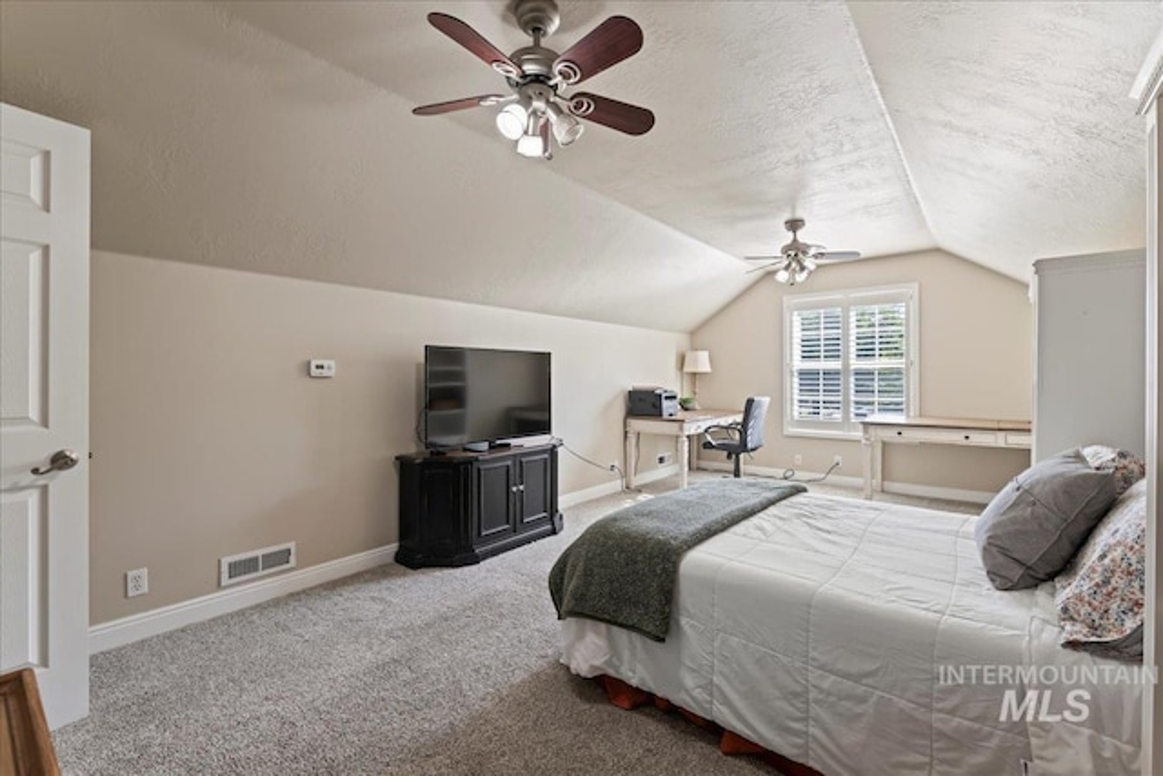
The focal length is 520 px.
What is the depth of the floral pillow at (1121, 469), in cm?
171.4
